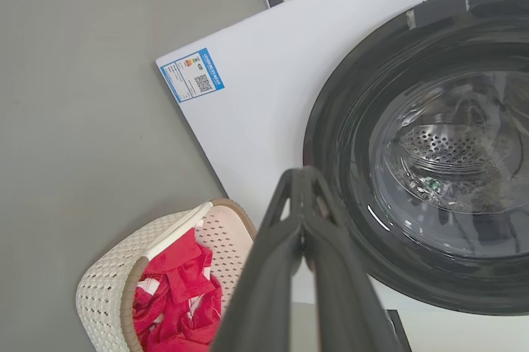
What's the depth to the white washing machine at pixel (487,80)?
0.413 m
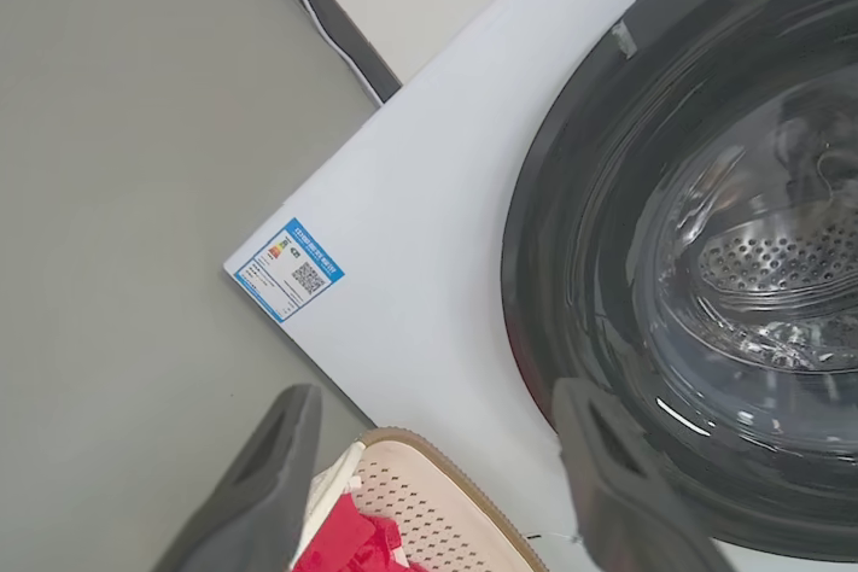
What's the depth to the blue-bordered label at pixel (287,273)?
0.575 m
